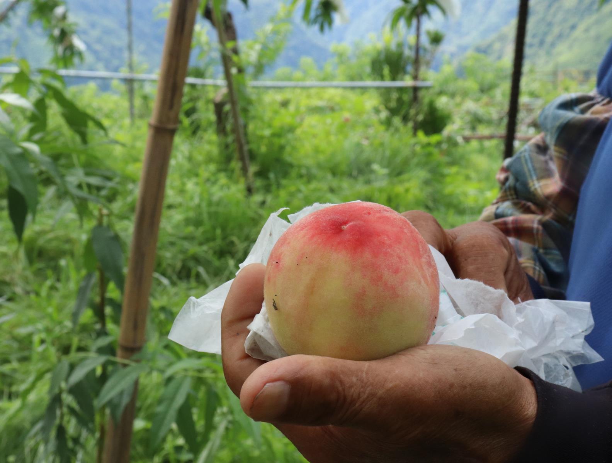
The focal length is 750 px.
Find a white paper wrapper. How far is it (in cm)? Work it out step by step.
Location: (456, 319)
Edges: (186, 301), (587, 332)
Apparent size = √((587 - 186)² + (332 - 301)²) = 402 px
Real size ≈ 21.1 cm
Distance = focal length · real size / apparent size = 750 · 21.1 / 402 = 39.4 cm
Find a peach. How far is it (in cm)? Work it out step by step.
Location: (352, 284)
Edges: (264, 289), (437, 279)
Apparent size = √((437 - 264)² + (289 - 279)²) = 173 px
Real size ≈ 7.6 cm
Distance = focal length · real size / apparent size = 750 · 7.6 / 173 = 32.9 cm
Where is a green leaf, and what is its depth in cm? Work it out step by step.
Location: (168, 408)
Edges: (150, 448), (183, 376)
Apparent size = √((183 - 150)² + (448 - 376)²) = 79 px
Real size ≈ 5.5 cm
Distance = focal length · real size / apparent size = 750 · 5.5 / 79 = 52.2 cm
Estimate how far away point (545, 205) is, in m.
0.535
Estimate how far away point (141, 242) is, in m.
0.495
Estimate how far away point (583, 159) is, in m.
0.511
